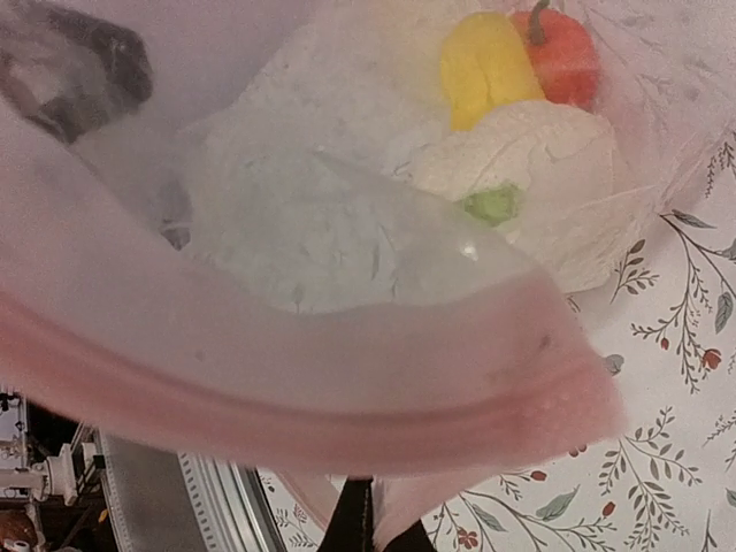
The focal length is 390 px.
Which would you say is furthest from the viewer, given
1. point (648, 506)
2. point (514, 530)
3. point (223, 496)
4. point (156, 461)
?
point (156, 461)

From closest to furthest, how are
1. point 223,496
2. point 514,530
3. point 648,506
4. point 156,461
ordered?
point 648,506
point 514,530
point 223,496
point 156,461

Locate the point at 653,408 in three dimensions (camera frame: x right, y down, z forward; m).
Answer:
(0.157, 0.074, 0.168)

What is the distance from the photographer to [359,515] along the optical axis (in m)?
0.07

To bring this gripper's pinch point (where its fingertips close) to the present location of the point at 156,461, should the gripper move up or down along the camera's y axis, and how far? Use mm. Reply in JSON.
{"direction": "down", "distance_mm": 223}

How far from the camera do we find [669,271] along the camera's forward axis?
0.18m

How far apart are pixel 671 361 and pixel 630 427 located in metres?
0.04

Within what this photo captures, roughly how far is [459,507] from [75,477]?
1043 mm

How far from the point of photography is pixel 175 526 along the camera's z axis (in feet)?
1.38

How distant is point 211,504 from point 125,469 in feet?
1.05

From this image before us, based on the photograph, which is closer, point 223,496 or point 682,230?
point 682,230

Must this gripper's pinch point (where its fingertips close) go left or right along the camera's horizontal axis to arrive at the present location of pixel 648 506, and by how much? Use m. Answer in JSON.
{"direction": "right", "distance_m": 0.155}

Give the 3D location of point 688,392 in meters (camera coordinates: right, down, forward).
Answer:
(0.174, 0.065, 0.158)

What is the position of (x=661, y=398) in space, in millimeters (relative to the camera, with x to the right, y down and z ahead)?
(161, 69, 167)

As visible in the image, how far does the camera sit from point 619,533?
15.9 centimetres

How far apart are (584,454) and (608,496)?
0.03 meters

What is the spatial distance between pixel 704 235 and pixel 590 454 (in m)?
0.14

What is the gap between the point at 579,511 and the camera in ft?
0.58

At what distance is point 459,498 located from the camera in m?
0.22

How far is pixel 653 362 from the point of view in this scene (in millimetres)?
174

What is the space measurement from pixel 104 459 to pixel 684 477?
92.3 centimetres

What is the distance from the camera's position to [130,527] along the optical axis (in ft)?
1.71

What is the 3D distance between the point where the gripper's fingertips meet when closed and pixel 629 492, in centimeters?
17.7

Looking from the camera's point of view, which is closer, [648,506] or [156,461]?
[648,506]

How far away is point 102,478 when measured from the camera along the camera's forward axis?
64.1 cm

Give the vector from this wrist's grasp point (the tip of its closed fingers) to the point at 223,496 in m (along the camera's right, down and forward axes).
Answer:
(-0.162, 0.192, 0.270)
